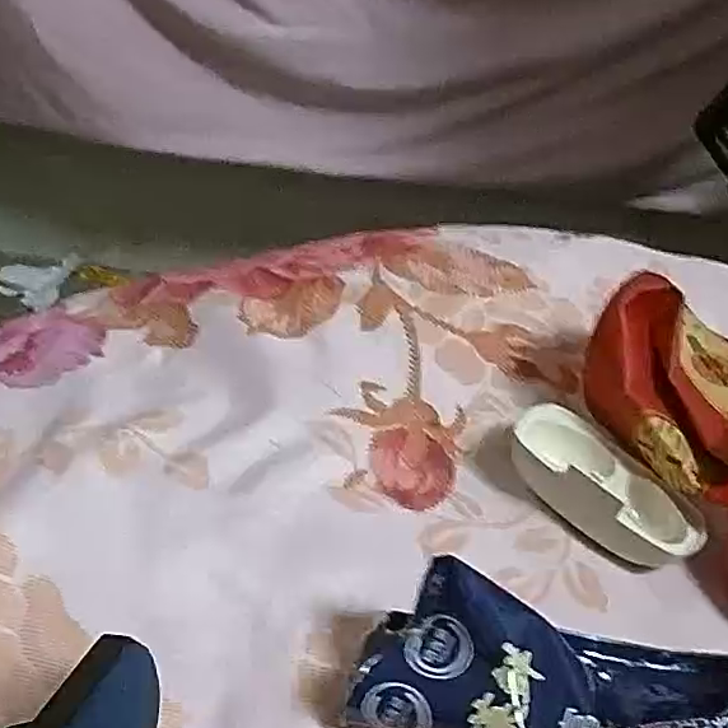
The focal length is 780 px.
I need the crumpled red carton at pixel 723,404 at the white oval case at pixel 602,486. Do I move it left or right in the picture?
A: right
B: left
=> B
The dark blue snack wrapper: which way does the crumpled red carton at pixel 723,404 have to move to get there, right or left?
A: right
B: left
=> B
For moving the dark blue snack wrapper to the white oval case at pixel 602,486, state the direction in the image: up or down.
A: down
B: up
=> B
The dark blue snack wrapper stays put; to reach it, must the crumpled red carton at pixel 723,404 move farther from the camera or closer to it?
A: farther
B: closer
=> B
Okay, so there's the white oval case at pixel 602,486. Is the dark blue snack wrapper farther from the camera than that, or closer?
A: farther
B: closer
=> B
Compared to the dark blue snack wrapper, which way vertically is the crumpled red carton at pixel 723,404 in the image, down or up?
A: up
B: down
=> A
